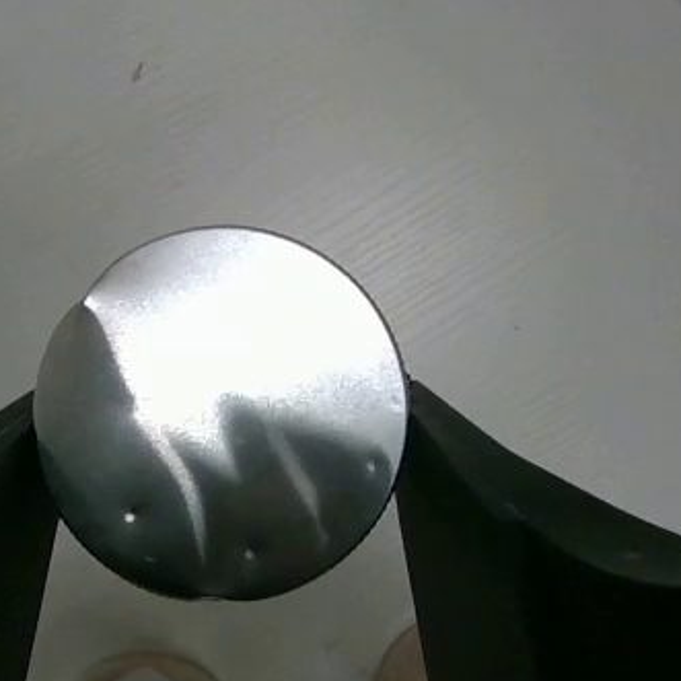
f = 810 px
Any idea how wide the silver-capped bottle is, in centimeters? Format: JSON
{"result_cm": 5}
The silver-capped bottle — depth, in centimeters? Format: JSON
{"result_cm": 12}
